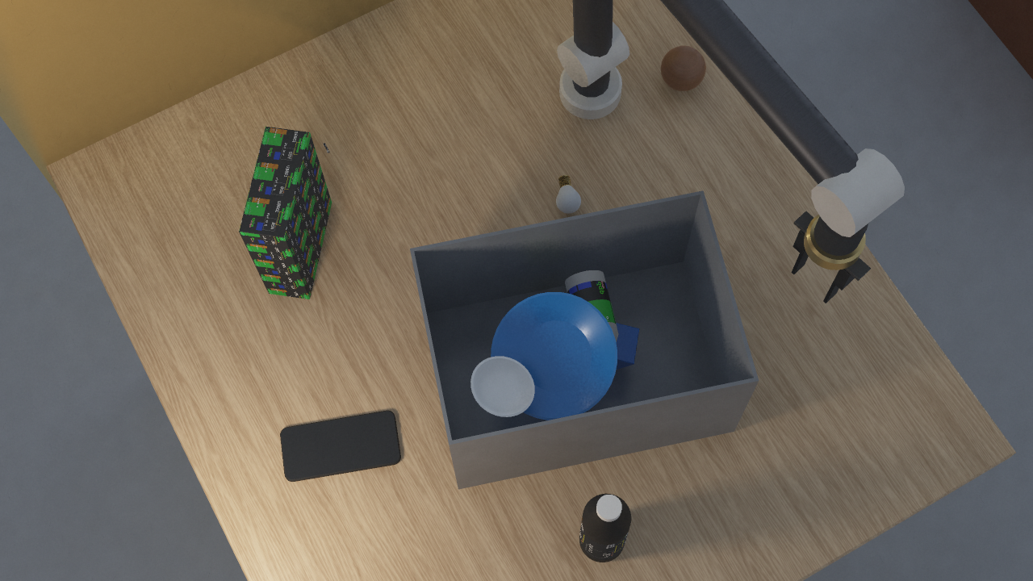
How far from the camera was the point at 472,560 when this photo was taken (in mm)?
1797

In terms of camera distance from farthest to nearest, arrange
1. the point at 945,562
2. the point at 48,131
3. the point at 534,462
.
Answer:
the point at 945,562
the point at 48,131
the point at 534,462

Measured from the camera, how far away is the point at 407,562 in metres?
1.797

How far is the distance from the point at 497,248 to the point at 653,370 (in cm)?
29.4

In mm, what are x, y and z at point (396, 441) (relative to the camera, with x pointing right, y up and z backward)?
(-161, -204, -1850)

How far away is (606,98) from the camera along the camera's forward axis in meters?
2.013

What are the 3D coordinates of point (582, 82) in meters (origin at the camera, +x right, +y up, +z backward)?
(0.093, 0.294, -1.947)

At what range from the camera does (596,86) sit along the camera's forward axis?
1.986 meters

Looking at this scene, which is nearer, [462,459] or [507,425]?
[462,459]

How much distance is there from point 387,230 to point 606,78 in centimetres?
38.4

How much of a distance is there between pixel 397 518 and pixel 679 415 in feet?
1.313

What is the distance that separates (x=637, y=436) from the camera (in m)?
1.773

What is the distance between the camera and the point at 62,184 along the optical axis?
2.010 m

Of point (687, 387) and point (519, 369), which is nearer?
point (519, 369)

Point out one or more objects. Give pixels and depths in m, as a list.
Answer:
- bulb [567, 196]: 1.953 m
- bottle [604, 527]: 1.653 m

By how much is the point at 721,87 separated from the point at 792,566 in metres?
0.717

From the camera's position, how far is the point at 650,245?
1.868 meters

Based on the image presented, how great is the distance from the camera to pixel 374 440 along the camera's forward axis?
185.1cm
